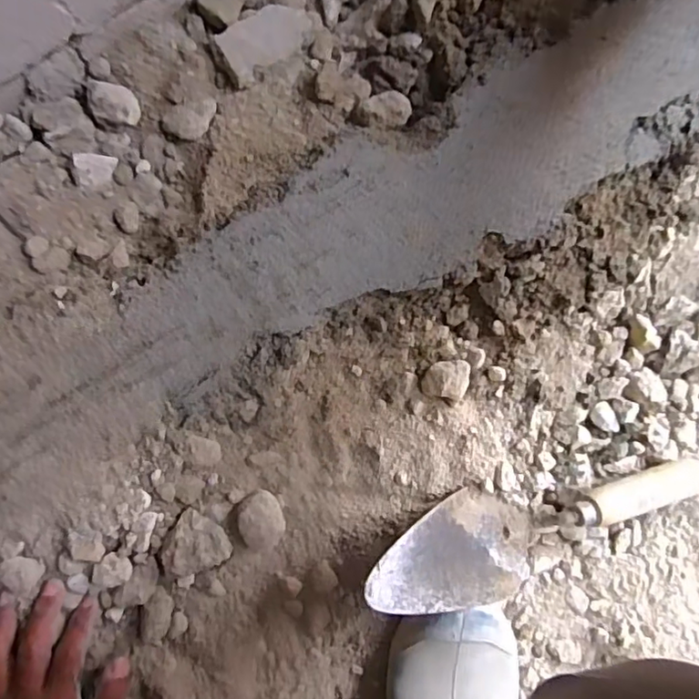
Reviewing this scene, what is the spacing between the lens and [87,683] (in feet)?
1.400

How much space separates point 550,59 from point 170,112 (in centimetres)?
28.3

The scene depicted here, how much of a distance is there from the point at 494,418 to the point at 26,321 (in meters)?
0.372

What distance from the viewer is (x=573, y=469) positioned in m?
0.522

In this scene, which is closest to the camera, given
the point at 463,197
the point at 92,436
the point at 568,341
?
the point at 92,436

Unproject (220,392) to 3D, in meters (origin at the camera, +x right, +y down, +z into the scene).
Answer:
(-0.097, 0.034, 0.430)

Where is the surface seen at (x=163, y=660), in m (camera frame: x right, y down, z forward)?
(-0.154, 0.257, 0.455)

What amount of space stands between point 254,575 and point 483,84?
1.382 feet

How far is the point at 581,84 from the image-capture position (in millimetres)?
474

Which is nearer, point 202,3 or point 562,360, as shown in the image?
point 202,3

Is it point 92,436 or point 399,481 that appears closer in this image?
point 92,436

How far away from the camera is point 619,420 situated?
20.37 inches

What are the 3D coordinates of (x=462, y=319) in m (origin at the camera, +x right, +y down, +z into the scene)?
(0.089, -0.022, 0.483)

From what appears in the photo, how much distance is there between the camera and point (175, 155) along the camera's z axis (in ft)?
1.450

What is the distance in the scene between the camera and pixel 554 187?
1.544 ft

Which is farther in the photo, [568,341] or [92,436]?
[568,341]

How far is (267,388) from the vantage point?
0.438 meters

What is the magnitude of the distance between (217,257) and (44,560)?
0.256m

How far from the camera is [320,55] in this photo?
0.471 m

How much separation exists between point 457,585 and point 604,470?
0.604 feet

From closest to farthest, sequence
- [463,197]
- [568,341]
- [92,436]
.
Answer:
[92,436], [463,197], [568,341]

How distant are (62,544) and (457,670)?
1.079 ft

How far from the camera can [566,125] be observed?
18.54 inches
